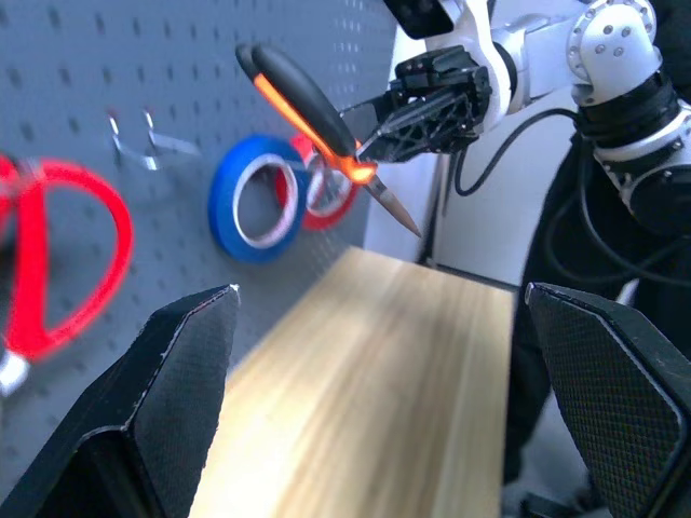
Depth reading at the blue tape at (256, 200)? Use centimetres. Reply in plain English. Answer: Maybe 40.6 cm.
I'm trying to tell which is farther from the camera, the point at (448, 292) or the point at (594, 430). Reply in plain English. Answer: Probably the point at (448, 292).
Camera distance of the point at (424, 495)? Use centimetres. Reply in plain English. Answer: Approximately 35.8 cm.
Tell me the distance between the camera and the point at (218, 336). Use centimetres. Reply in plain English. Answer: Around 9.2 cm.
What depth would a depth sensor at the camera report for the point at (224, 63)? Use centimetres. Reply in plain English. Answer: Around 34.1 cm.
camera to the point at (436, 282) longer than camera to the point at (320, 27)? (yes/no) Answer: yes
